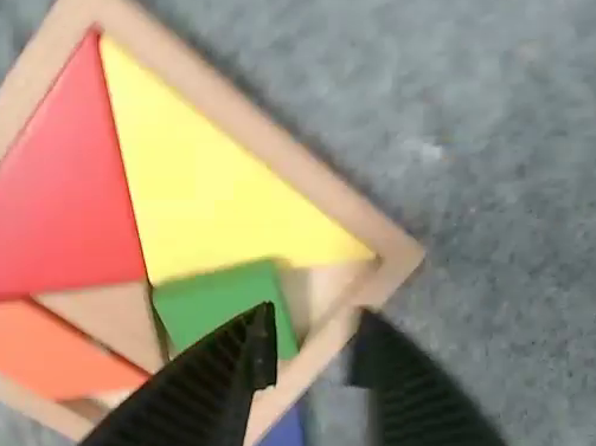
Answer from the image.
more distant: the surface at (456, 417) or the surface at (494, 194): The surface at (494, 194)
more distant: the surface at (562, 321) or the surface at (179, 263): The surface at (562, 321)
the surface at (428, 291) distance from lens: 18.0 cm
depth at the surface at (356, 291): 16.9 cm
